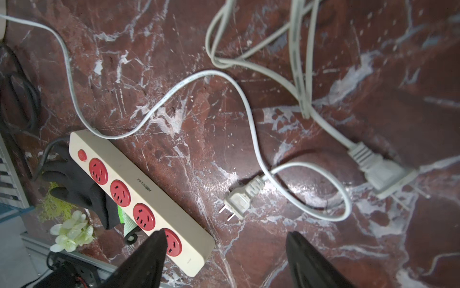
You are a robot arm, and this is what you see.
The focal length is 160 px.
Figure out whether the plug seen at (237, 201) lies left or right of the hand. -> right
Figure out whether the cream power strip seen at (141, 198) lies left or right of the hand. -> left
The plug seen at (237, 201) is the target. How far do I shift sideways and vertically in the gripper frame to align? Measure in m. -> right: 0.012 m, down: 0.036 m
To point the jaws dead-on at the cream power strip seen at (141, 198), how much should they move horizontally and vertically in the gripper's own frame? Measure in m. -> left: 0.106 m, down: 0.059 m
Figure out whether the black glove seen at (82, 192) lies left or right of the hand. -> left
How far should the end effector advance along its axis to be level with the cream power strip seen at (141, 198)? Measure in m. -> about 0.091 m
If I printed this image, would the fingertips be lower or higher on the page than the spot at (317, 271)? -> higher
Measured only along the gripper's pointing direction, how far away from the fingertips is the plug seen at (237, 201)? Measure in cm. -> about 6.3 cm
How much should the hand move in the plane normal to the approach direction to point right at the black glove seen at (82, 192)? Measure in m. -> left: 0.257 m, down: 0.113 m
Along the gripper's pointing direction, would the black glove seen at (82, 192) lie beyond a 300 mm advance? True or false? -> false
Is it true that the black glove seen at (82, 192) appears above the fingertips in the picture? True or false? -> true
